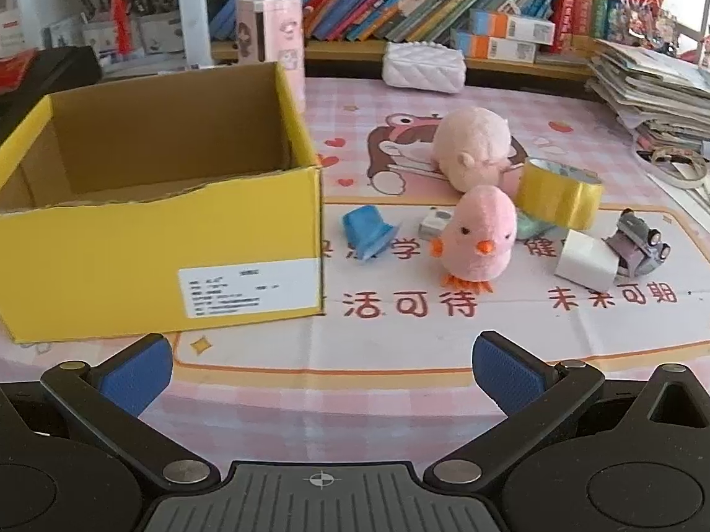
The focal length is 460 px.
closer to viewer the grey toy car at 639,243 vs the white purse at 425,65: The grey toy car
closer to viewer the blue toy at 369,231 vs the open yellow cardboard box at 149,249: The open yellow cardboard box
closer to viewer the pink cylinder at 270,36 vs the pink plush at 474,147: The pink plush
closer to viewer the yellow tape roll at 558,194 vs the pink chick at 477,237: The pink chick
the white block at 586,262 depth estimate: 32.5 cm
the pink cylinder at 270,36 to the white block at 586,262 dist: 41.2 cm
